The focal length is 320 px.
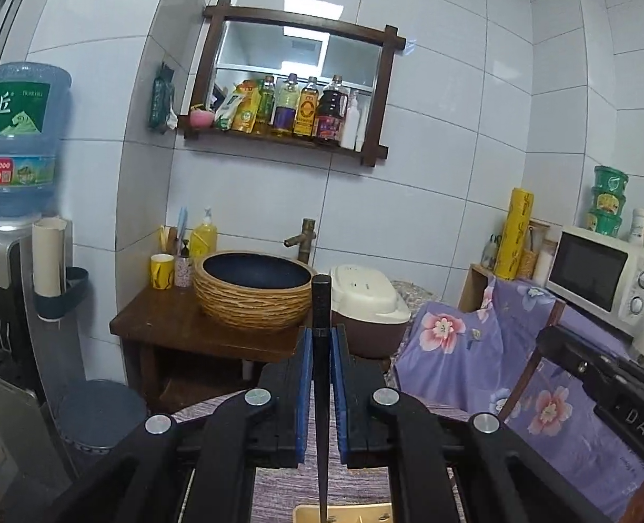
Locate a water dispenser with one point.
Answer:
(0, 268)

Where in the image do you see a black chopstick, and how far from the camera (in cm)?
(321, 404), 12.2 cm

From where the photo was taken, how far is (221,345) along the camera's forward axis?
0.773 metres

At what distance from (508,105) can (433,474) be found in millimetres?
1529

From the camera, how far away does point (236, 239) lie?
116.9cm

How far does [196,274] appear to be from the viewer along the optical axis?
845 millimetres

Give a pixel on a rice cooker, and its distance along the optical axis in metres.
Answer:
(366, 302), 0.770 metres

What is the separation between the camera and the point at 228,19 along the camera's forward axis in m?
0.919

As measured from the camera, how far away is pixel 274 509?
35.6cm

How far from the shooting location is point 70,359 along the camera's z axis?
73.0 cm

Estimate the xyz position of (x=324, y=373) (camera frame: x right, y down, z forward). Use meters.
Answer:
(0.001, 0.042, 0.116)

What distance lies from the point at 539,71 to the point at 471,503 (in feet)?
5.496

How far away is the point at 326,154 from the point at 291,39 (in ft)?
1.559

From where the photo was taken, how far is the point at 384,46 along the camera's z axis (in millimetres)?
991

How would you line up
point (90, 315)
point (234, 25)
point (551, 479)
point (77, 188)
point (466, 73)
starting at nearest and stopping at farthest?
point (551, 479) → point (77, 188) → point (90, 315) → point (234, 25) → point (466, 73)

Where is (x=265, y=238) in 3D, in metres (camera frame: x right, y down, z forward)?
(-0.209, -0.084, 1.181)

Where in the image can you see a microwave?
(600,276)

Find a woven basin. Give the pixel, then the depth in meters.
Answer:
[252, 292], 0.781 meters

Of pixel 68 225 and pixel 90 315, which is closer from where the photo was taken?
pixel 68 225

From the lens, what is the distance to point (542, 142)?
108.6cm

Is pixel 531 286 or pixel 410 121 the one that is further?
pixel 410 121

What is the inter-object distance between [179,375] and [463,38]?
1.725 meters
